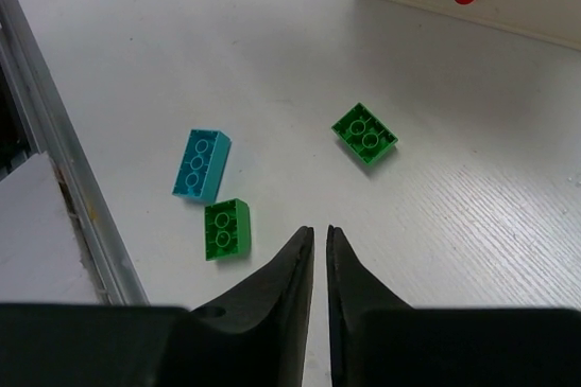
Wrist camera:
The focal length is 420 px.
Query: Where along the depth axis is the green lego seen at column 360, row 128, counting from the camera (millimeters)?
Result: Depth: 342 millimeters.
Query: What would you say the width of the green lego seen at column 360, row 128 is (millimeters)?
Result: Close to 32 millimeters.
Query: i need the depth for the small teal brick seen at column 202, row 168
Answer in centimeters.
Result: 37.0 centimeters from the camera.
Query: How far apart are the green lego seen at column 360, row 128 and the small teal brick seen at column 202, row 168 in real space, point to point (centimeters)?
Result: The distance is about 14.5 centimeters.
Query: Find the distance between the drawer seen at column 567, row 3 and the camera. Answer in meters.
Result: 0.285 meters, roughly.
